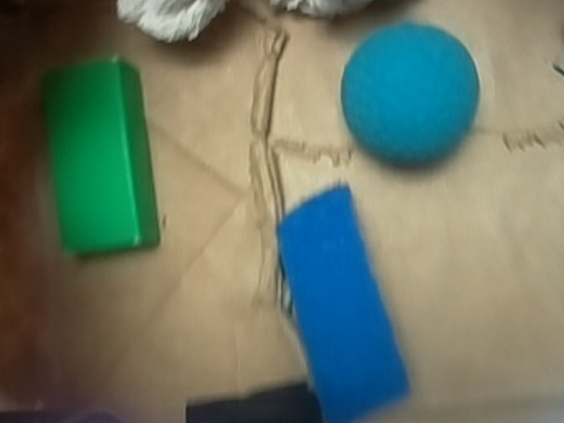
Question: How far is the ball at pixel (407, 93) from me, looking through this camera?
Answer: about 15.3 cm

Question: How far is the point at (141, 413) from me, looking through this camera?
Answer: about 19.4 cm

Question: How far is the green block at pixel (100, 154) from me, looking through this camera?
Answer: about 18.9 cm

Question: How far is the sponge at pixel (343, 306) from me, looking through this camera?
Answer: about 16.0 cm

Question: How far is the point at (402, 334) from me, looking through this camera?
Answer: about 17.9 cm

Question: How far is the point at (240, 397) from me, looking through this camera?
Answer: about 18.6 cm

